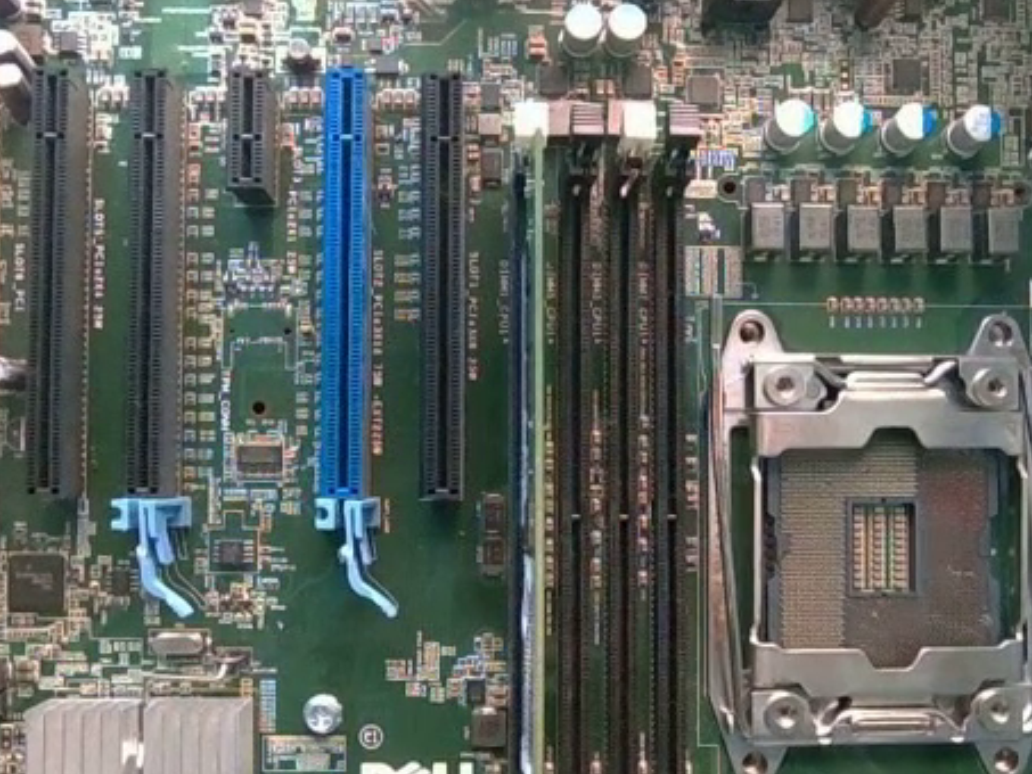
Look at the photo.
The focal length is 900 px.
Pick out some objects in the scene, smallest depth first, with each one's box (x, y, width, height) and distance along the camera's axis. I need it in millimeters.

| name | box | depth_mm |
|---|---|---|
| black PCIe slot | [25, 66, 68, 433] | 187 |
| black PCIe slot | [125, 68, 57, 428] | 188 |
| cylindrical capacitor | [560, 2, 44, 55] | 190 |
| black PCIe slot | [419, 73, 48, 428] | 190 |
| cylindrical capacitor | [606, 2, 41, 55] | 190 |
| cylindrical capacitor | [945, 105, 53, 54] | 193 |
| cylindrical capacitor | [763, 98, 53, 55] | 193 |

